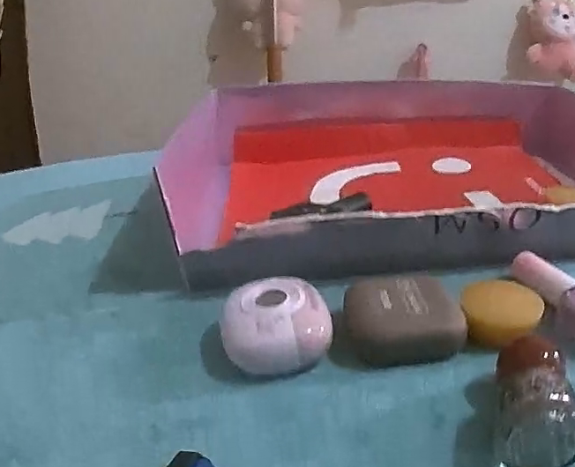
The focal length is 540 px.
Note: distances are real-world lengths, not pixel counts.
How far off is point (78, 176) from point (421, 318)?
399 millimetres

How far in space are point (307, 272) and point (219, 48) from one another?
1.21 metres

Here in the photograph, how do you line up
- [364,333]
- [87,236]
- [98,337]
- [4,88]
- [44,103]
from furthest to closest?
1. [44,103]
2. [4,88]
3. [87,236]
4. [98,337]
5. [364,333]

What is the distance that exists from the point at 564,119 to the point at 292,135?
24.1 centimetres

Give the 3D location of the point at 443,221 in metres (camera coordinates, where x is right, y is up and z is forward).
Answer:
(0.075, 0.006, 0.257)

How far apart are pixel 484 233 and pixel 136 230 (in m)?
0.23

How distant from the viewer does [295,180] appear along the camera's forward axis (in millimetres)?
422

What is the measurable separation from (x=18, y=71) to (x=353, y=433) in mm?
1444

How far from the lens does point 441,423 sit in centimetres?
18.0

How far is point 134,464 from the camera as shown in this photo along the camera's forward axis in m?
0.18

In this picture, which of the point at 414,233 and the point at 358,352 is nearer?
the point at 358,352

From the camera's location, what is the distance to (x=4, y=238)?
15.15 inches

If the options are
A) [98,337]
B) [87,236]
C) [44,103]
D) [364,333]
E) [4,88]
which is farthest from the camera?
[44,103]

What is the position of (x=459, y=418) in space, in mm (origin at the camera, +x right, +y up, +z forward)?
(61, -67, 181)

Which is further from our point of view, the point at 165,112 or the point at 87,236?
the point at 165,112

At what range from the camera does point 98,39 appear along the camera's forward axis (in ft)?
4.40

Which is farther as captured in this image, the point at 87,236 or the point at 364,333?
the point at 87,236

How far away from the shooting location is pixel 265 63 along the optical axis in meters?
1.38

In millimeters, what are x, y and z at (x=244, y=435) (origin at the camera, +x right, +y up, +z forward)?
(-17, -71, 185)

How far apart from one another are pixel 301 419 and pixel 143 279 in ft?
0.48

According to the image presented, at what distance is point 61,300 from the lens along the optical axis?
288mm

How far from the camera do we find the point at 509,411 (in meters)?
0.15

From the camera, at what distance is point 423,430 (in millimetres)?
178
